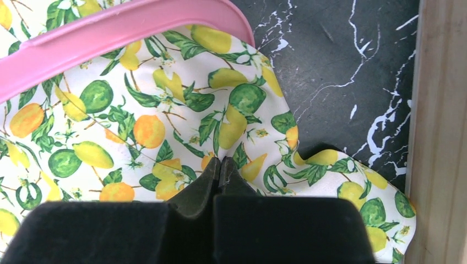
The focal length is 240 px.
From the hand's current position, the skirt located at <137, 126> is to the left.
